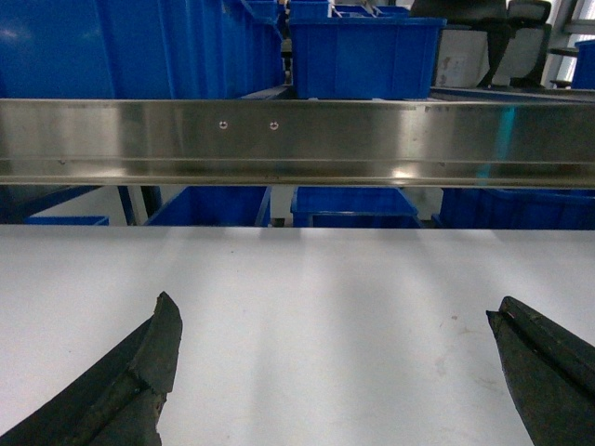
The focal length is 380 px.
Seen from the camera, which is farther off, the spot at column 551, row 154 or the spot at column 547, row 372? the spot at column 551, row 154
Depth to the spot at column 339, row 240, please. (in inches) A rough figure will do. roughly 20 inches
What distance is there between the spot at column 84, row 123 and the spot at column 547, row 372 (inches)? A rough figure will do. roughly 18 inches
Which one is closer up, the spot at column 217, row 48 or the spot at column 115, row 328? the spot at column 115, row 328
